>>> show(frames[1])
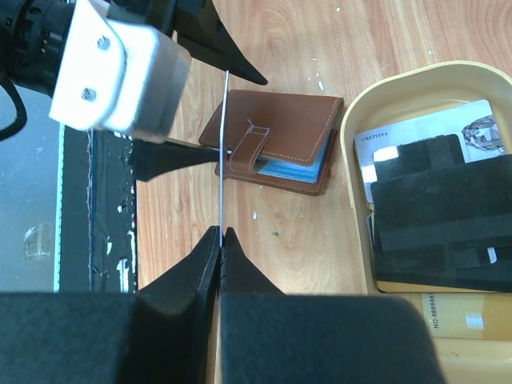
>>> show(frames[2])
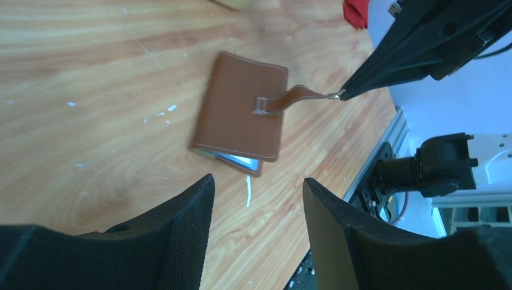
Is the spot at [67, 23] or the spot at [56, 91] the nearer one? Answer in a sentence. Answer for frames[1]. Measured from the camera, the closer of the spot at [67, 23] and the spot at [56, 91] is the spot at [56, 91].
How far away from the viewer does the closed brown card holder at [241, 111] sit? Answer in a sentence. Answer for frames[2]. The distance from the camera to the closed brown card holder at [241, 111] is 23.0 cm.
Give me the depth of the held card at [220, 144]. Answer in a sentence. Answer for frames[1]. Along the camera's viewing axis, the held card at [220, 144] is 27.8 cm out.
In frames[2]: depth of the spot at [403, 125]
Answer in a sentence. Measured from the camera, the spot at [403, 125] is 70.3 cm away.
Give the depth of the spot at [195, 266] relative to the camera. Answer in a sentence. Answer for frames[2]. The camera is separated from the spot at [195, 266] by 10.6 cm.
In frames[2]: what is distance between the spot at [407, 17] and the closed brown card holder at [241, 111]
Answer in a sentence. In the real scene, the spot at [407, 17] and the closed brown card holder at [241, 111] are separated by 14.2 cm, point to point.
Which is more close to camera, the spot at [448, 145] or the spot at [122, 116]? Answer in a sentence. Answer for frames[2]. Of the two, the spot at [448, 145] and the spot at [122, 116], the one nearest the camera is the spot at [122, 116].
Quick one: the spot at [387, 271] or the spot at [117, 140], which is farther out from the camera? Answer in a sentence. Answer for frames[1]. Between the spot at [117, 140] and the spot at [387, 271], the more distant from the lens is the spot at [117, 140].
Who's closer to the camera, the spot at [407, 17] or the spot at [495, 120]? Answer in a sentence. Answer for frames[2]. Of the spot at [407, 17] and the spot at [495, 120], the camera is closer to the spot at [407, 17].
